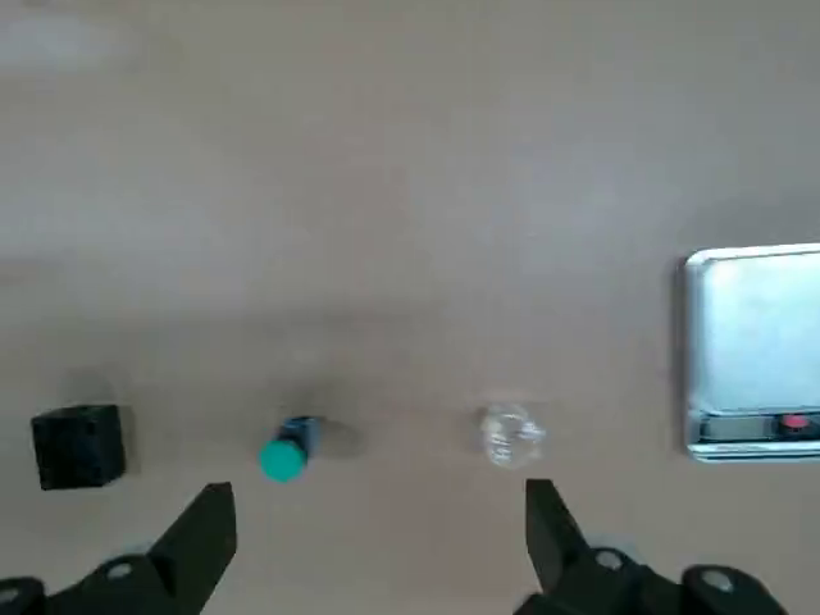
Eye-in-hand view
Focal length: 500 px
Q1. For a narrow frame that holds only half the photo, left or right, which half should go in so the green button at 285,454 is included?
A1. left

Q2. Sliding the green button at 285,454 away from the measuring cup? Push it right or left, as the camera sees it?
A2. left

